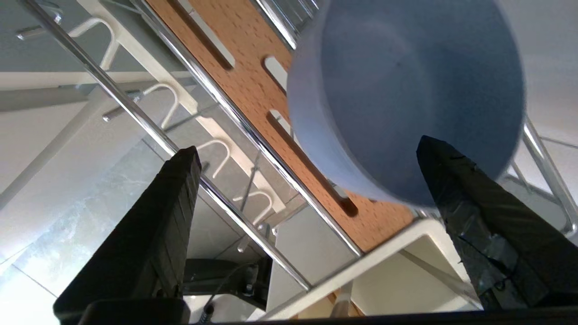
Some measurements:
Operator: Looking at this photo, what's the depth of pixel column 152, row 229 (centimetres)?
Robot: 8.7 cm.
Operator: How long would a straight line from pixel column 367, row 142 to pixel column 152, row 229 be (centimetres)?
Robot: 11.7 cm.
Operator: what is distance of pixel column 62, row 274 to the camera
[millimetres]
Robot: 957 mm.
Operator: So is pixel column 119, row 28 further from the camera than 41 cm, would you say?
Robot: Nope.
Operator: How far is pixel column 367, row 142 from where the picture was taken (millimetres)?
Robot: 163 mm.
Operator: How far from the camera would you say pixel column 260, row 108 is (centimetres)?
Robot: 17.7 cm.
